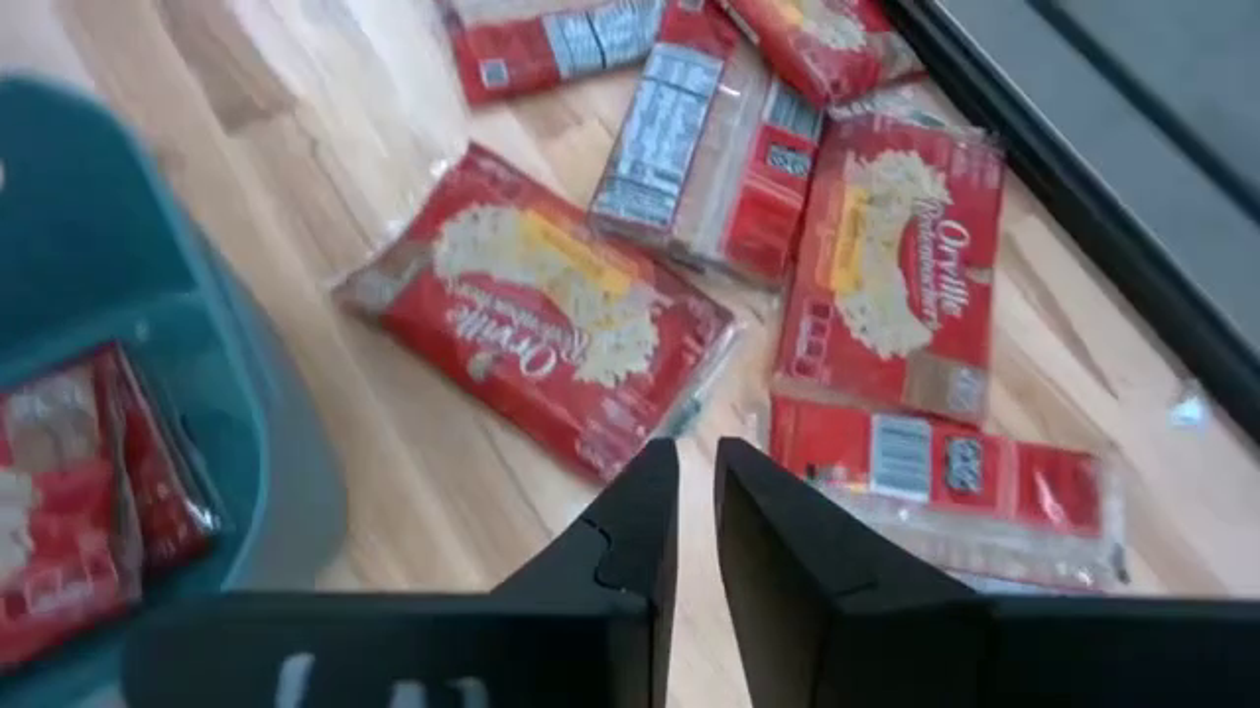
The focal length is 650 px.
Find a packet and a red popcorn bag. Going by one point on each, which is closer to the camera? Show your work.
Packet: pixel (526, 42), depth: about 34.6 cm
Red popcorn bag: pixel (566, 331), depth: about 29.5 cm
Depths: 29.5 < 34.6
Closer to the camera: red popcorn bag
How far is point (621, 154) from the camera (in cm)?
31.8
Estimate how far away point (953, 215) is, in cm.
33.8
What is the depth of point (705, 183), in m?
0.32
